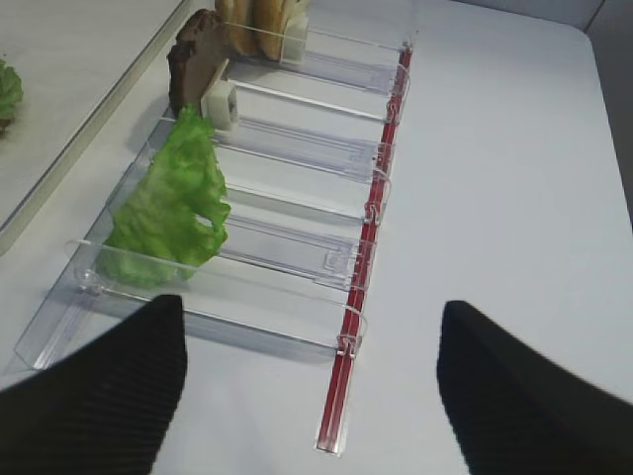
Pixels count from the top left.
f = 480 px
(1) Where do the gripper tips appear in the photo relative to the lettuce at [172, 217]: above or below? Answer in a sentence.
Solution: The gripper tips appear below the lettuce at [172, 217] in the photo.
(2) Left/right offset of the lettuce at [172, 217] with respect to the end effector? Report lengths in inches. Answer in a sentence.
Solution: The side-to-side move that centers the gripper on the lettuce at [172, 217] is 3.3 inches to the left.
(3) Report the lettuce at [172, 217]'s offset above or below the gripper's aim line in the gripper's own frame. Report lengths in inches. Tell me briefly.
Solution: It's 1.3 inches down.
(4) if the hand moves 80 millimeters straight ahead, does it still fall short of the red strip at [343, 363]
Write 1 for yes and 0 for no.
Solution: 1
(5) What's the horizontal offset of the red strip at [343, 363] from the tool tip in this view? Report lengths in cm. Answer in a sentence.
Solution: Relative to the jaws, the side-to-side position of the red strip at [343, 363] is 1.6 centimeters to the right.
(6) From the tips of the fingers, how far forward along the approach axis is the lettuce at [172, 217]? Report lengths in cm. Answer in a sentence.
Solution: The fingertips would draw level with the lettuce at [172, 217] after a forward move of 16.0 centimeters.
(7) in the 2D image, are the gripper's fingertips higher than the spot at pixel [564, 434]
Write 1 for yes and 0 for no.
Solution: 1.
